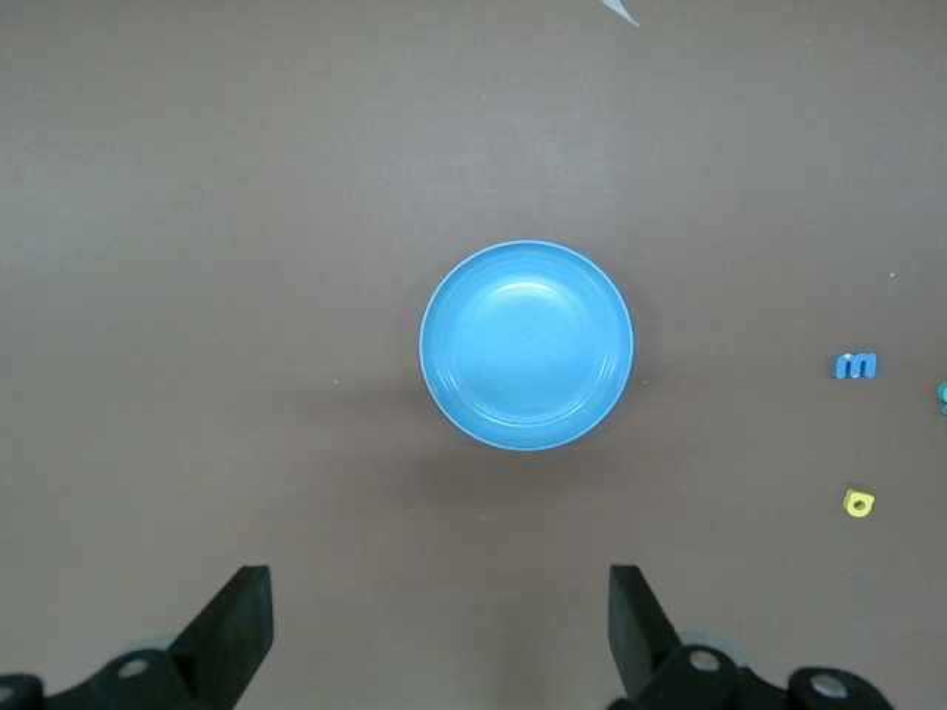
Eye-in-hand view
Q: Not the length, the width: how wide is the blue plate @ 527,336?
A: 7.7 inches
